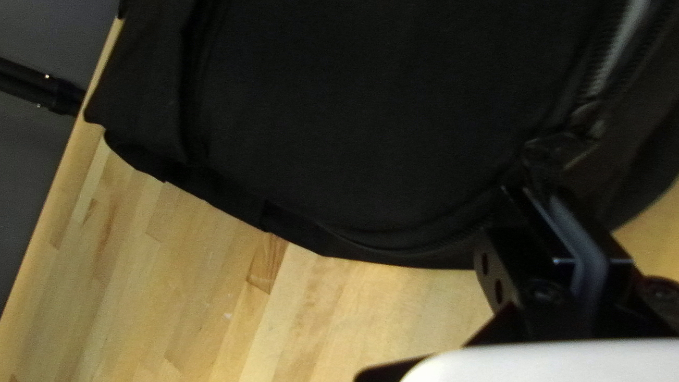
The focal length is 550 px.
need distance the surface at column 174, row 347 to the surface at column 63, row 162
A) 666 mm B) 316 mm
B
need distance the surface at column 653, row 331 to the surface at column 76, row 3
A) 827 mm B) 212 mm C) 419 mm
A
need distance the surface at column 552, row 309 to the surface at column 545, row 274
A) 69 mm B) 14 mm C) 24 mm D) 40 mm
B
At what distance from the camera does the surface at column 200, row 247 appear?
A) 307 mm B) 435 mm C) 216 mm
B
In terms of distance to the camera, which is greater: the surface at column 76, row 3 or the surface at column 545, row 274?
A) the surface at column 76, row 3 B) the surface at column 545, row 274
A
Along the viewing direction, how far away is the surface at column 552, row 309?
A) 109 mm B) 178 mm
A
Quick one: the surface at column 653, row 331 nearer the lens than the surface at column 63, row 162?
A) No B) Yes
B
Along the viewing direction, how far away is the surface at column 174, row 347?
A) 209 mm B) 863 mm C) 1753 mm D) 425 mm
D
